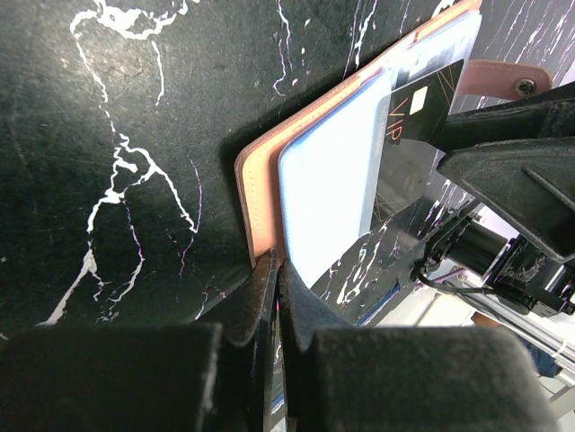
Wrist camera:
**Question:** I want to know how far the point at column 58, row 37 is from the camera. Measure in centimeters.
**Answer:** 6.0 centimetres

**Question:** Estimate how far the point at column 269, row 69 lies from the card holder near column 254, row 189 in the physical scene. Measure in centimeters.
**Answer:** 3.5 centimetres

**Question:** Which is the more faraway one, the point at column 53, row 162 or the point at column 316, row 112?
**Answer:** the point at column 316, row 112

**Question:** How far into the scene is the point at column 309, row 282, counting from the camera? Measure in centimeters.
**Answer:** 17.0 centimetres

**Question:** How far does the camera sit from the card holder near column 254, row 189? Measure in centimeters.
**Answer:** 11.2 centimetres

